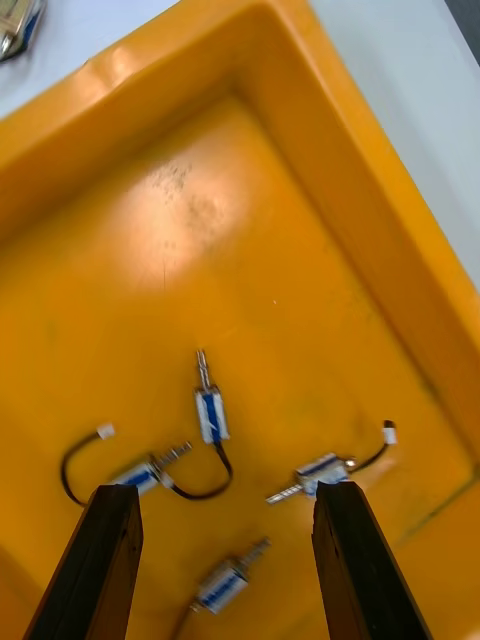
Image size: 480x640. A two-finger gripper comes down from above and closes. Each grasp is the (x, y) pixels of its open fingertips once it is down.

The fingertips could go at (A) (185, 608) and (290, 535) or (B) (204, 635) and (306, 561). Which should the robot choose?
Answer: A

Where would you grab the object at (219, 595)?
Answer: [[215, 545], [253, 583]]

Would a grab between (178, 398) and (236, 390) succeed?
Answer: Yes

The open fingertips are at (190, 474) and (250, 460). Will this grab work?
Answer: No

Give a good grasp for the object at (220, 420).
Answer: [[176, 405], [237, 391]]

